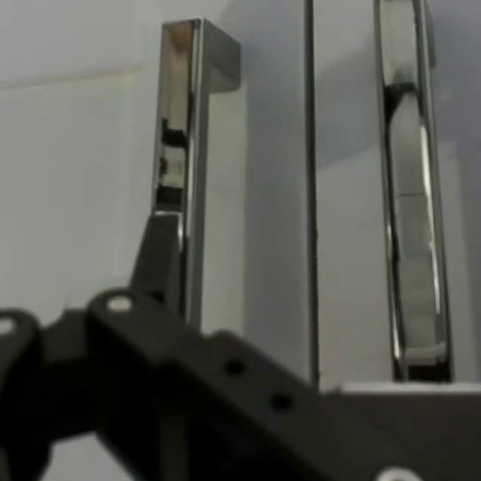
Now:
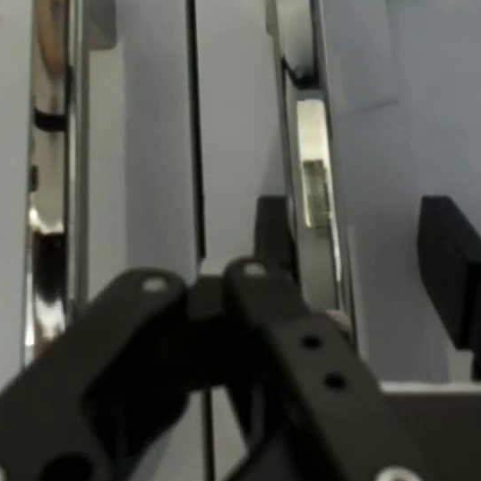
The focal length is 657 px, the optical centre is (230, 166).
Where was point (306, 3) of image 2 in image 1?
[413, 41]
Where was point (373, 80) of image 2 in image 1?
out of view
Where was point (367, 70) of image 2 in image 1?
[480, 106]
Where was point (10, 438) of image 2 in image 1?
on the gripper
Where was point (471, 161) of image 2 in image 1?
out of view
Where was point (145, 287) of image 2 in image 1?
on the gripper
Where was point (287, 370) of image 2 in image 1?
on the gripper
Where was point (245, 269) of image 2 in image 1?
on the gripper
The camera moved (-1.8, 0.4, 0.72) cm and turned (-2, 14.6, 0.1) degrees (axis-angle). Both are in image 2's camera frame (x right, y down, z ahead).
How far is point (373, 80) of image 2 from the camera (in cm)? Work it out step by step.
Match in image 1: out of view, so can't triangulate
Depth by eye: about 18.7 cm
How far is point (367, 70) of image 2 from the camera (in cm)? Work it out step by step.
Match in image 1: (480, 106)
Lens distortion: small
Without the rotation = (480, 106) rotated by (2, -14.6, -0.1) degrees = (302, 87)
Parallax in x = 302 - 367 = -65 px
Pixels from centre = 302 - 230 = 72 px
Depth = (focal length * move right - pixels from centre * move ahead) / parallax = (657 * (-1.8) - 72 * 0.72) / (-65) = (-1182.6 - 51.84) / (-65) = -1234.44 / (-65) = 19.0 cm
